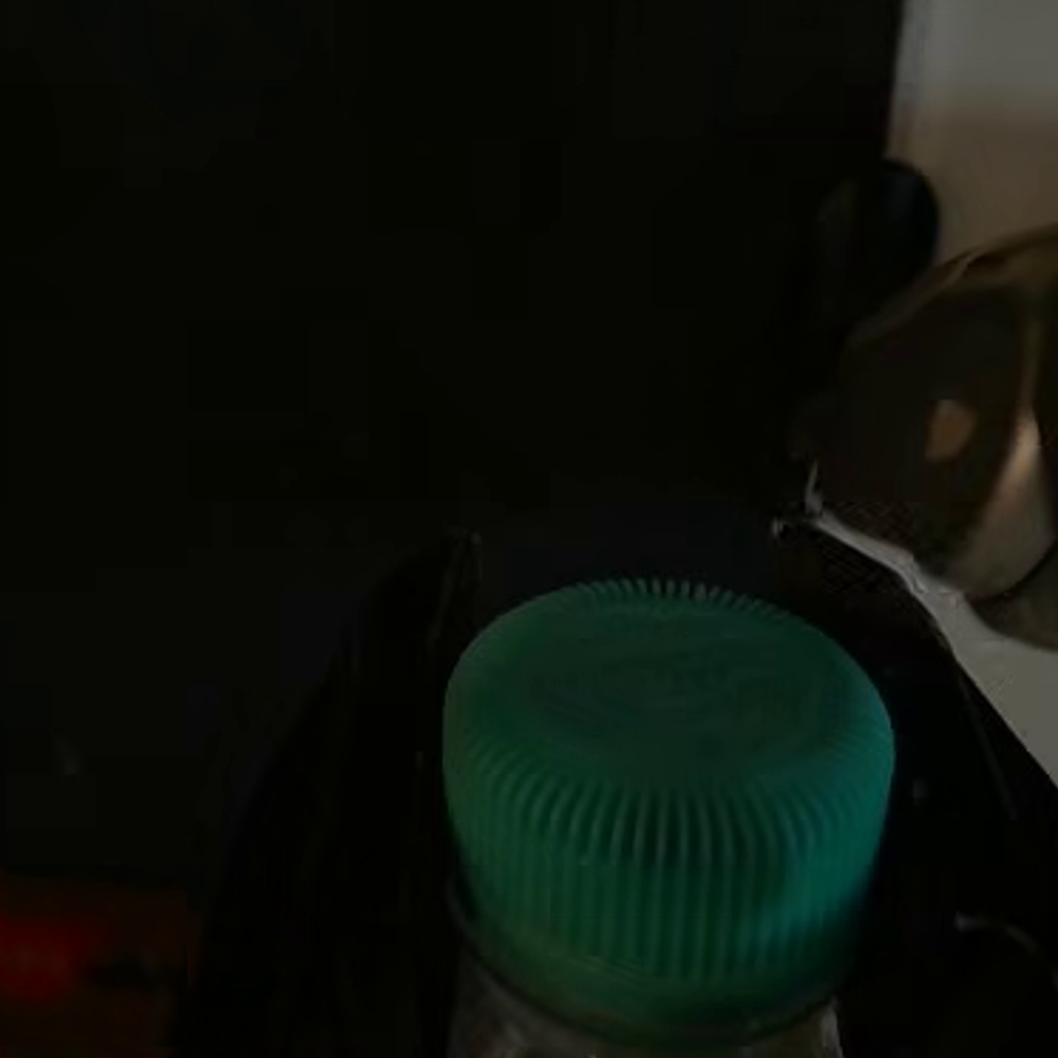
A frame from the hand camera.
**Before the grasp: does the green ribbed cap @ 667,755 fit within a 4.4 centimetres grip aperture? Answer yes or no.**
yes

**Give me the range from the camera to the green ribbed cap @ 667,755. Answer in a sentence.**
In this image, the depth of the green ribbed cap @ 667,755 is roughly 67 millimetres.

